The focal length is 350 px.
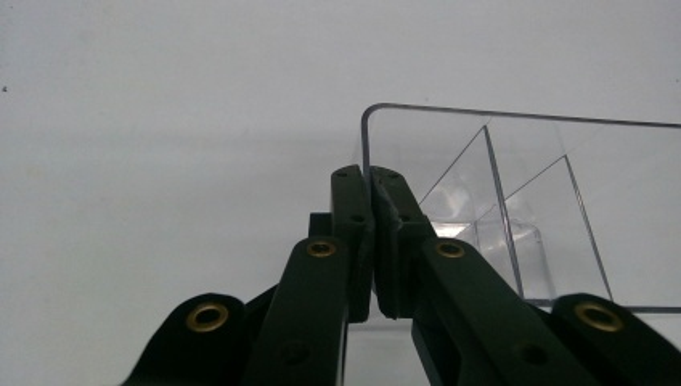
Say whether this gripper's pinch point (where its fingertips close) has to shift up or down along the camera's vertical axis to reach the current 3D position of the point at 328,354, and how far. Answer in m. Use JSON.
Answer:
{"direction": "down", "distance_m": 0.016}

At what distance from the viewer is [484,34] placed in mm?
266

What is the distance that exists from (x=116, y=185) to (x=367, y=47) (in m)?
0.184

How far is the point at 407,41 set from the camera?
25.5 cm

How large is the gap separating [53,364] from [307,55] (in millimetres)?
221

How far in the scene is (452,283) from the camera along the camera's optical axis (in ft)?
0.215

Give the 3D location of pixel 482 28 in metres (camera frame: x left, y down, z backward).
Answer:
(-0.110, -0.128, -0.268)

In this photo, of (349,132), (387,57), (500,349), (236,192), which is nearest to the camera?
(500,349)

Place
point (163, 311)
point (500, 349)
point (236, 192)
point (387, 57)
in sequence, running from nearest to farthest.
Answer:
point (500, 349), point (163, 311), point (236, 192), point (387, 57)

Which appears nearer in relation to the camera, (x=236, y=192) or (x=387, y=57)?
(x=236, y=192)

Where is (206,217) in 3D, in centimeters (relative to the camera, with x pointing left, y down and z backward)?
(7.5, 1.4, -19.4)

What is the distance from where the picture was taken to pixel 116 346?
0.546ft

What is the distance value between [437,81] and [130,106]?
0.661ft

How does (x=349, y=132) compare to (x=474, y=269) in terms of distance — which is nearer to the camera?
(x=474, y=269)

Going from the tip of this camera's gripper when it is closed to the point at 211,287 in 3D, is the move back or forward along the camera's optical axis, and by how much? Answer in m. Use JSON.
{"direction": "forward", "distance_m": 0.068}

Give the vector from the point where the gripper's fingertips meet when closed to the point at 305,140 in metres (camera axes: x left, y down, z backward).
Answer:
(0.031, -0.040, -0.104)

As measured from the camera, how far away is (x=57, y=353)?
6.42 inches

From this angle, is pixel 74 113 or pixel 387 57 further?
pixel 387 57

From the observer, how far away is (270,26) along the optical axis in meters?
0.246

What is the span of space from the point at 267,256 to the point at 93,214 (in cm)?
9.7

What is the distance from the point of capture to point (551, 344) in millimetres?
52

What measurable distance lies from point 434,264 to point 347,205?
0.030 meters

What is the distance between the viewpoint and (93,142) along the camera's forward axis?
0.664 ft

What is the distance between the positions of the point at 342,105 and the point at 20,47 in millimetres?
207

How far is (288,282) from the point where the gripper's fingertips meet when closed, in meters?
0.052

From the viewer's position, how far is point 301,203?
20.3cm

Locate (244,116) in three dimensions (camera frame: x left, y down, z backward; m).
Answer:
(0.060, -0.048, -0.219)
